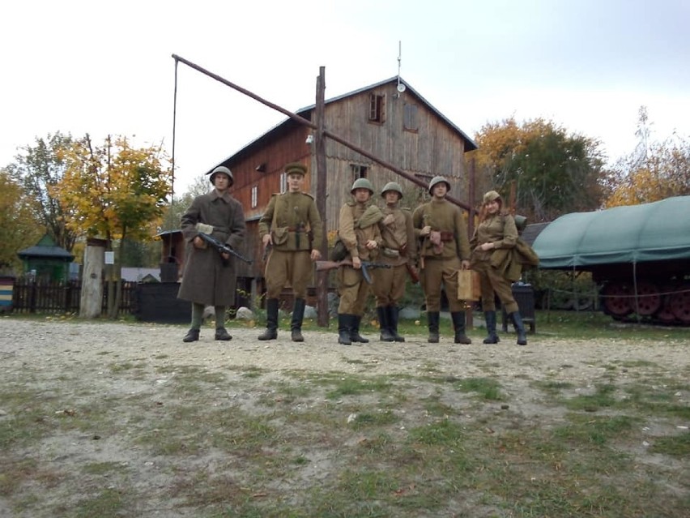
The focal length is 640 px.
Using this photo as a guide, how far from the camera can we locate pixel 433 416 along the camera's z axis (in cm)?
407

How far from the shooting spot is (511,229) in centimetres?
818

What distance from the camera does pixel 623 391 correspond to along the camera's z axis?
15.8ft

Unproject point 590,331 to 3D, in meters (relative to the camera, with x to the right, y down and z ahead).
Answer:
(6.25, 1.83, 16.34)

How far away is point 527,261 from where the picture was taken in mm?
8258

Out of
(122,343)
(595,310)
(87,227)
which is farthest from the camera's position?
(595,310)

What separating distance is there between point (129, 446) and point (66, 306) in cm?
1858

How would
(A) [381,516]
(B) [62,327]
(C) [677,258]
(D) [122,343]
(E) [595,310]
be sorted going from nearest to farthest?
(A) [381,516] → (D) [122,343] → (B) [62,327] → (C) [677,258] → (E) [595,310]

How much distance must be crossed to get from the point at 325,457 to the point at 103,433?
1.46 meters

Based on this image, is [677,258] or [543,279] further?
[543,279]

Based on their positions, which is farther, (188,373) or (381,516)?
(188,373)

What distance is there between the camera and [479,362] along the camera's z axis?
19.6 feet

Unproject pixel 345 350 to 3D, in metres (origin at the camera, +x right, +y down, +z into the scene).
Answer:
(0.00, 0.97, 6.81)

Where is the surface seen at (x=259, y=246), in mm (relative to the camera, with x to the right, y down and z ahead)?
(-3656, -554, 27500)

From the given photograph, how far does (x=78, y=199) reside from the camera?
18484 mm

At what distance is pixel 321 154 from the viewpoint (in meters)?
12.5

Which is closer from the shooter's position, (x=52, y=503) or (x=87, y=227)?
(x=52, y=503)

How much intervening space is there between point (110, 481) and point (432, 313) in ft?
18.0

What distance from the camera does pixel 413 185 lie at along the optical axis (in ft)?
76.4

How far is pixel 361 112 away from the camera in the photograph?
27406 millimetres

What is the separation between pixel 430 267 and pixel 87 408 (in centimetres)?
474

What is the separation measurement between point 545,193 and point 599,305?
18775 mm

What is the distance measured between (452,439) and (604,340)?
891 centimetres
